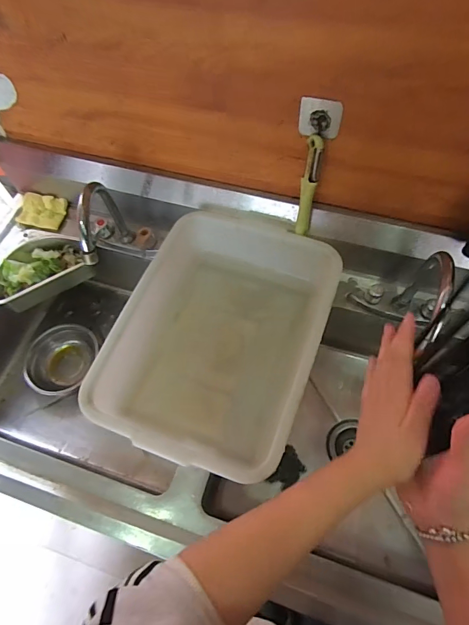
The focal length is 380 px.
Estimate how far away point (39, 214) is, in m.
0.822
